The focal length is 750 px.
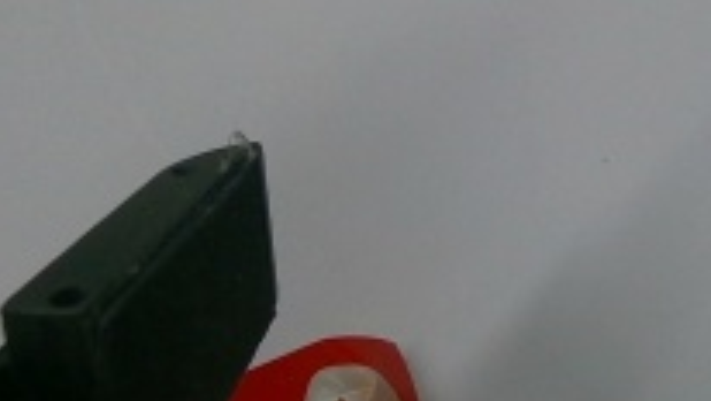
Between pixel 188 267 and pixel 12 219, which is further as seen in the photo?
pixel 12 219

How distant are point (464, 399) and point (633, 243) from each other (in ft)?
0.16

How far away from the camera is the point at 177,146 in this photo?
202 mm

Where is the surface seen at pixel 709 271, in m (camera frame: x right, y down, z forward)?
(0.073, 0.015, 0.146)

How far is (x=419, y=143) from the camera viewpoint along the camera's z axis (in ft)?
0.59

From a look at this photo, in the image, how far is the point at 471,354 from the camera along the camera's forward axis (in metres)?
0.15

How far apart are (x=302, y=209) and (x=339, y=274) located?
0.067 feet

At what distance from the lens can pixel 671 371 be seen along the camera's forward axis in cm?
13.9

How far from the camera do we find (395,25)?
0.660ft

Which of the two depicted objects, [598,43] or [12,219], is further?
[12,219]

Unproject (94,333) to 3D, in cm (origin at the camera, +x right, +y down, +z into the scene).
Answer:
(-2.0, 1.1, 6.7)

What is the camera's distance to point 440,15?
7.82 inches

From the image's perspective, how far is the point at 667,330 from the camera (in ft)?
0.47

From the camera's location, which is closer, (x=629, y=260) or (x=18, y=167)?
(x=629, y=260)

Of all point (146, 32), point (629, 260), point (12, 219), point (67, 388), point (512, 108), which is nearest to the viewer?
point (67, 388)

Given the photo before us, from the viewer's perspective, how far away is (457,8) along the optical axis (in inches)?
7.81

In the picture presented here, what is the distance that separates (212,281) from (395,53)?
12.4 centimetres

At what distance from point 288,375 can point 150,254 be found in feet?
0.23

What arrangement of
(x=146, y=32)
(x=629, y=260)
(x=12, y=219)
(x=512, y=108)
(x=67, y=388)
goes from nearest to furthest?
(x=67, y=388)
(x=629, y=260)
(x=512, y=108)
(x=12, y=219)
(x=146, y=32)

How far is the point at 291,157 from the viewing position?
0.624 feet

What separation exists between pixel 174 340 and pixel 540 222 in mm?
102

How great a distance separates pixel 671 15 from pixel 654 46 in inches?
0.44

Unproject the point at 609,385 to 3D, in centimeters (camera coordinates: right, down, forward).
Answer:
(4.9, 3.6, 14.2)
